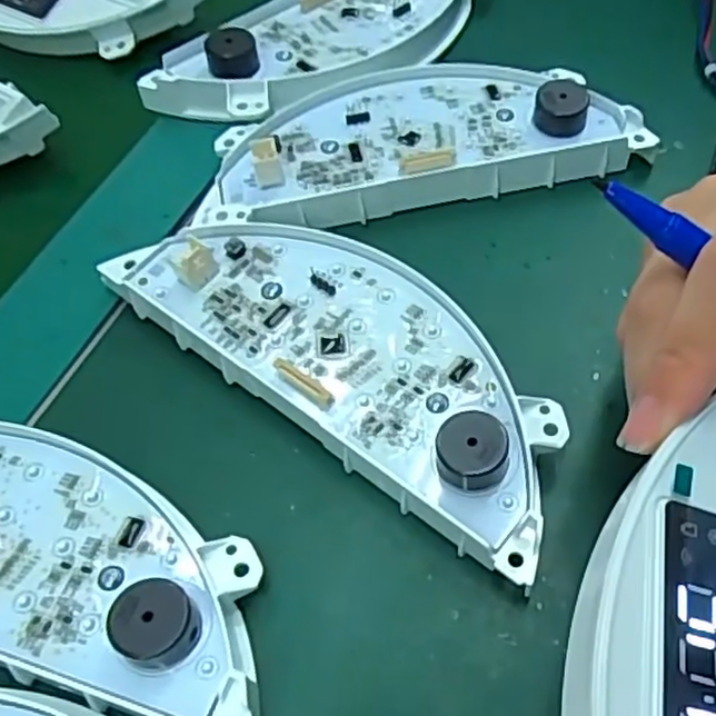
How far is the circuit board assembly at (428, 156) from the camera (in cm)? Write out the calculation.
Endpoints: (194, 222), (654, 133)
Actual size ≈ 19.0 cm
Apparent size = √((654 − 194)² + (222 − 133)²) = 469 px
Focal length ≈ 770 px
Depth = focal length × actual size ÷ apparent size = 770 × 19.0 ÷ 469 = 31.2 cm
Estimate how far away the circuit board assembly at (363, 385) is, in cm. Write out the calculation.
Endpoints: (97, 266), (532, 588)
Actual size ≈ 18.0 cm
Apparent size = √((532 − 97)² + (588 − 266)²) = 541 px
Depth = focal length × actual size ÷ apparent size = 770 × 18.0 ÷ 541 = 25.6 cm
